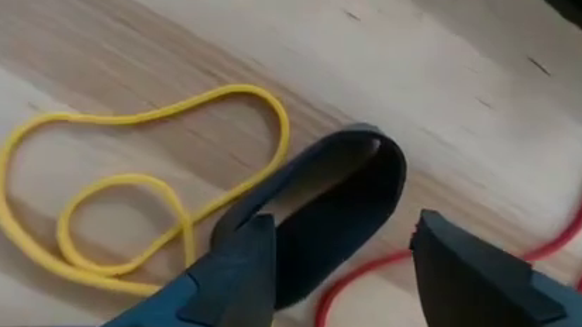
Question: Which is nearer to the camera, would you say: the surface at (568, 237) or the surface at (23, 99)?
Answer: surface at (23, 99)

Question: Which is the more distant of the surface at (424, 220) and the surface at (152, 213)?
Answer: surface at (152, 213)

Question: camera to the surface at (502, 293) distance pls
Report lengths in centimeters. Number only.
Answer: 6.6

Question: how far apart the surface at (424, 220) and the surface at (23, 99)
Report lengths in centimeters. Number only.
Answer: 9.9

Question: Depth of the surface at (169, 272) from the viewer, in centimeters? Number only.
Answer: 12.2

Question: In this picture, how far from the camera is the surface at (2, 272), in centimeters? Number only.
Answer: 11.5

